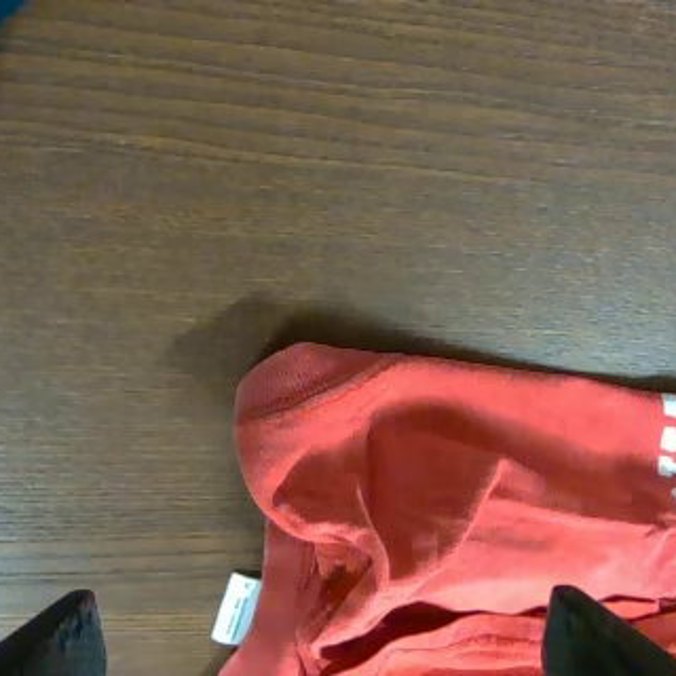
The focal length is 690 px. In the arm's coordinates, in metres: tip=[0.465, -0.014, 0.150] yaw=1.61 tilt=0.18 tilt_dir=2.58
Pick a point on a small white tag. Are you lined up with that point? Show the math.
Small white tag: pixel (246, 588)
Where the gripper would land: (285, 352)
Error right in the picture ≈ -0.017 m
Error up in the picture ≈ -0.101 m
Picture right, in the arm's axes = (cos(yaw), sin(yaw)) = (cos(1.61), sin(1.61)) = (-0.039, 0.999)
Picture up, in the arm's axes = (-sin(yaw), cos(yaw)) = (-0.999, -0.039)
Move = error right × picture right + error up × picture up = -0.017 × (-0.039, 0.999) + (-0.101) × (-0.999, -0.039) = (0.102, -0.013) m
Target = tip + move = (0.465, -0.014) + (0.102, -0.013) = (0.567, -0.027) m
Length of the move = √(0.102² + (-0.013)²) = 0.103 m
Lined up (within 0.02 m)? 0.103 ≥ 0.02, so no
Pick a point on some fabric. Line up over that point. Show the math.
Fabric: pixel (461, 484)
Where the gripper would land: (285, 352)
Error right in the picture ≈ 0.059 m
Error up in the picture ≈ -0.044 m
Picture right, in the arm's axes = (cos(yaw), sin(yaw)) = (cos(1.61), sin(1.61)) = (-0.039, 0.999)
Picture up, in the arm's axes = (-sin(yaw), cos(yaw)) = (-0.999, -0.039)
Move = error right × picture right + error up × picture up = 0.059 × (-0.039, 0.999) + (-0.044) × (-0.999, -0.039) = (0.042, 0.061) m
Target = tip + move = (0.465, -0.014) + (0.042, 0.061) = (0.507, 0.047) m
Length of the move = √(0.042² + 0.061²) = 0.074 m
Lined up before the move (within 0.02 m)? 0.074 ≥ 0.02, so no
